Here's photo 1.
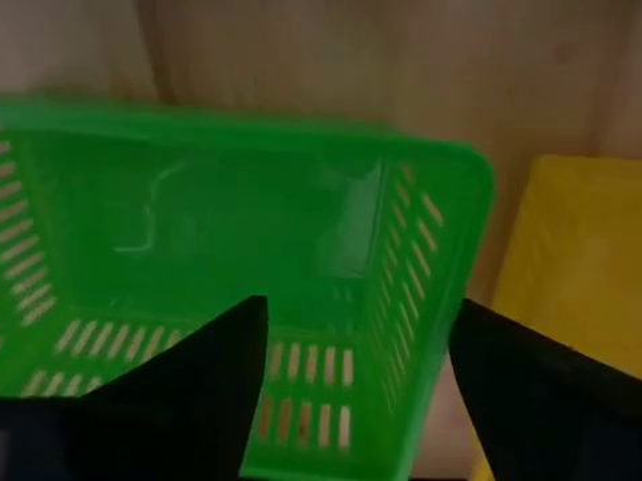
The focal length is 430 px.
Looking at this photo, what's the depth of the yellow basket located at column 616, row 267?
152 mm.

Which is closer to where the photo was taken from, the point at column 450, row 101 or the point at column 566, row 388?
The point at column 566, row 388.

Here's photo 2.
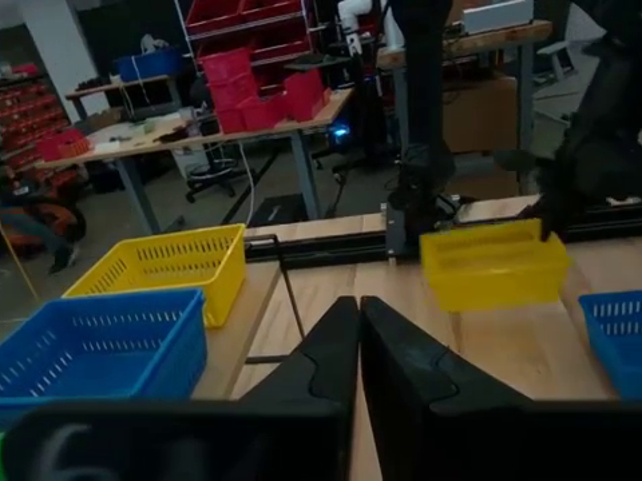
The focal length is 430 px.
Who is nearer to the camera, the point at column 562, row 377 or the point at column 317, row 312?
The point at column 562, row 377.

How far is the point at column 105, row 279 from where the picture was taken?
454 mm.

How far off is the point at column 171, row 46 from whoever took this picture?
4488 mm.

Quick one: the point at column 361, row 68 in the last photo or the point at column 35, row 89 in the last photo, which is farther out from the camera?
The point at column 35, row 89 in the last photo.

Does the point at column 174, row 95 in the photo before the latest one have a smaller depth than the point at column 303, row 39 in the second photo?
Yep.

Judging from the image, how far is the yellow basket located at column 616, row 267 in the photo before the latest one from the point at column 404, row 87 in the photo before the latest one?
100 mm.

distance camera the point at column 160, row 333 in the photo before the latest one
175 mm.

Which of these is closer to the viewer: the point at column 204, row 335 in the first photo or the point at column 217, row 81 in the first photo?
The point at column 204, row 335 in the first photo.

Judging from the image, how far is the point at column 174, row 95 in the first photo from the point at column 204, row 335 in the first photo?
89 mm.

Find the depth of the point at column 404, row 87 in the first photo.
132 mm.

